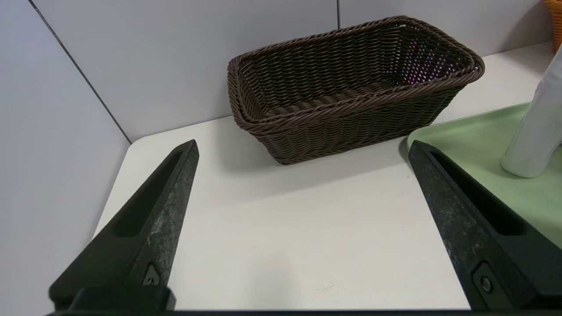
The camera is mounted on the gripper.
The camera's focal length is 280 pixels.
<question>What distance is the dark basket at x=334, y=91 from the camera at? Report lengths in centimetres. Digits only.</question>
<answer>48.6</answer>
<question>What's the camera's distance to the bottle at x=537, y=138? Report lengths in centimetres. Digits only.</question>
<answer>27.8</answer>
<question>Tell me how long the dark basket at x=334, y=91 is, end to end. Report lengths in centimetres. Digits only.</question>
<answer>29.0</answer>
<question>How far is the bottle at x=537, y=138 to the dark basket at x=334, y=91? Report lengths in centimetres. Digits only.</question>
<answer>27.9</answer>
